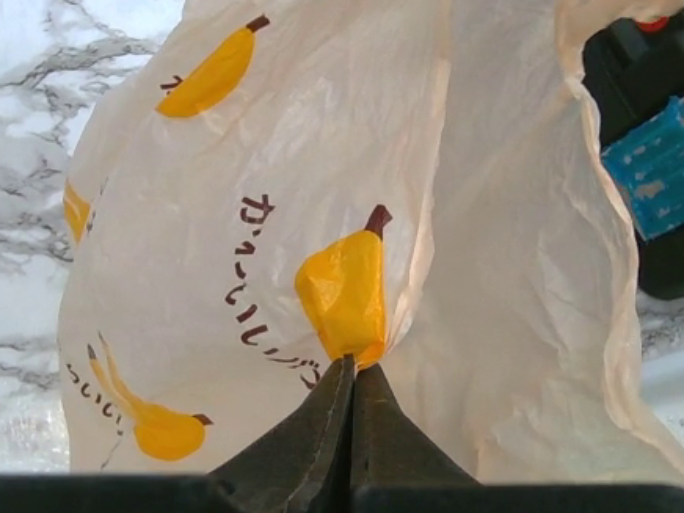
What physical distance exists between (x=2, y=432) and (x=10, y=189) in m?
0.141

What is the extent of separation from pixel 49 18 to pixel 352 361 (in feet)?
1.230

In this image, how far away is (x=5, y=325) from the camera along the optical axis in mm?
355

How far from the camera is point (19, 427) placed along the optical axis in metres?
0.342

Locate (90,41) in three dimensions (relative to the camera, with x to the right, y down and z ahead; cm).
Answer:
(-16.2, -13.8, 41.5)

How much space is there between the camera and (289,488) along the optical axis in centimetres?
7.4

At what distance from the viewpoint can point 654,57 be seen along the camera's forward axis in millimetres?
344

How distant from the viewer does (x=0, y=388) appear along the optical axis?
1.134 ft

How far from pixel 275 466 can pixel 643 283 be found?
43.6cm

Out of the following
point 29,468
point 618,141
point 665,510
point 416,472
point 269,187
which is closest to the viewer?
point 665,510

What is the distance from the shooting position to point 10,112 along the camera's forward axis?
39.1cm

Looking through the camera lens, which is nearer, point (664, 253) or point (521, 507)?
point (521, 507)

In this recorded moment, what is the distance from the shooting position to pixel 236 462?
0.085m

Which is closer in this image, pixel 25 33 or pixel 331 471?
pixel 331 471

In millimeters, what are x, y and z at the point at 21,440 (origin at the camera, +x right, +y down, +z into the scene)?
(-176, 101, 340)

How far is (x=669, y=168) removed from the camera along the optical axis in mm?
356

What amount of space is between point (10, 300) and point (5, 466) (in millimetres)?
92
